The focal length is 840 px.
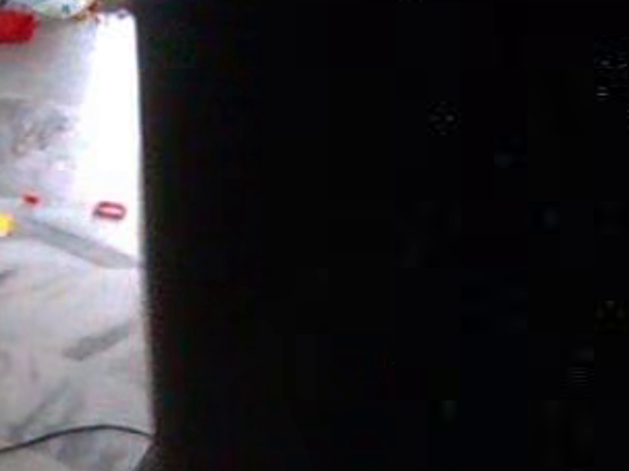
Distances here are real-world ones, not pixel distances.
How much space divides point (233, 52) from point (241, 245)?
1.2 centimetres

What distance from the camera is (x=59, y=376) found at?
4.256 feet

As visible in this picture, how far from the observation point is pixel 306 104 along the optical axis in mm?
53

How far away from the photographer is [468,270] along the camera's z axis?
5.6cm

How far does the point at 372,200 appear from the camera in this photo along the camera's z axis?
5.4 cm

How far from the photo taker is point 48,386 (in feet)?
4.17

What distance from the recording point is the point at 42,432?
117.7 cm

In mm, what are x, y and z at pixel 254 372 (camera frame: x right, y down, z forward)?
(-4, 9, 57)

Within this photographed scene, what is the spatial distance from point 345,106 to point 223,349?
18 millimetres

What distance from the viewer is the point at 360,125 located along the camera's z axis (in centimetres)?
5.3

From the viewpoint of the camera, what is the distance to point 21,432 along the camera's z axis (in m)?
1.17

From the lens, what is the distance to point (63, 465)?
1131 mm

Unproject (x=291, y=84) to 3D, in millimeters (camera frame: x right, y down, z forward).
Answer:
(-1, -9, 53)

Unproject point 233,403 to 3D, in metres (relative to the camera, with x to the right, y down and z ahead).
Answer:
(-0.006, 0.012, 0.057)
